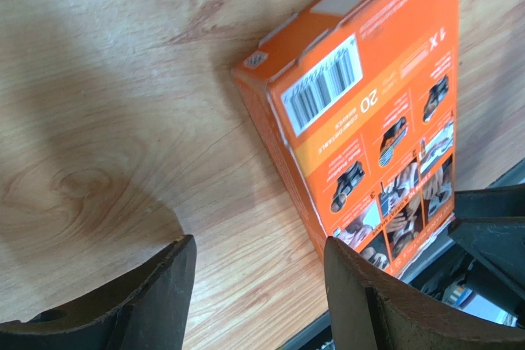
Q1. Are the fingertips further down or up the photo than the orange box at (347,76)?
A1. Down.

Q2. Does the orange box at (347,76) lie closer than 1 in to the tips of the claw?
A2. No.

